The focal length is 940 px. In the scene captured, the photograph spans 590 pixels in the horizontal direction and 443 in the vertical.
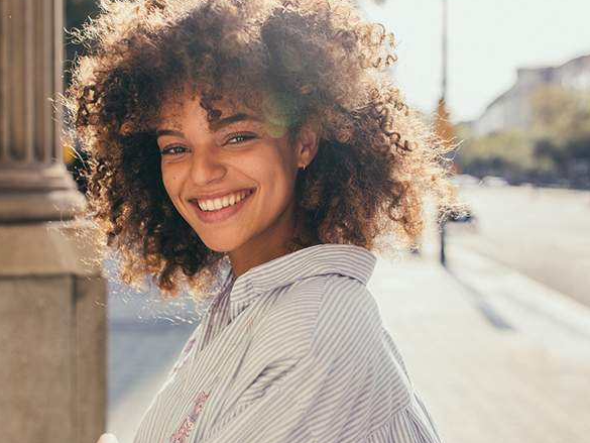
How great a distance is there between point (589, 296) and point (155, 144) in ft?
38.3

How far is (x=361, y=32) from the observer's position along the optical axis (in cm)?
177

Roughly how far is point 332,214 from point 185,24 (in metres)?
0.44

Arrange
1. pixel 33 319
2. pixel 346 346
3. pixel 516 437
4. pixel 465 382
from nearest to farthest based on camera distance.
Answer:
pixel 346 346
pixel 33 319
pixel 516 437
pixel 465 382

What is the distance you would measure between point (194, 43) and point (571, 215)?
37060mm

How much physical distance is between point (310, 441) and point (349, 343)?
0.14 metres

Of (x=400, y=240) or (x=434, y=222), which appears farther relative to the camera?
(x=434, y=222)

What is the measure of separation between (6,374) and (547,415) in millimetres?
3901

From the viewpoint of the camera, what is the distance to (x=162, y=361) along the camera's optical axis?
7774 mm

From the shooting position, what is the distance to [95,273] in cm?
367

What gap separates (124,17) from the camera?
187 cm

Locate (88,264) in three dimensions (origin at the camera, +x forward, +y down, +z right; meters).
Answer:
(3.42, 0.16, -0.76)

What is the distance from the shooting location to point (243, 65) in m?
1.63

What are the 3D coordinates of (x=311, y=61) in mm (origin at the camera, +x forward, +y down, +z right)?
(1683, -288, 29)

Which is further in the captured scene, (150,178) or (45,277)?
(45,277)

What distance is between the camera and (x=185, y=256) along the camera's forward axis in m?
2.22

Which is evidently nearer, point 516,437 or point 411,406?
point 411,406

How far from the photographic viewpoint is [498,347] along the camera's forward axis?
8764 mm

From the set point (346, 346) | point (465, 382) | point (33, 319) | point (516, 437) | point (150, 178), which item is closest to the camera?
point (346, 346)

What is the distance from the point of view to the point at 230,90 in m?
1.62

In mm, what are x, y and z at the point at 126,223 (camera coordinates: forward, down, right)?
(2178, 5, -395)

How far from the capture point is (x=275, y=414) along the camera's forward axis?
1.26m

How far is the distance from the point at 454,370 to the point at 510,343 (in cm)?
159
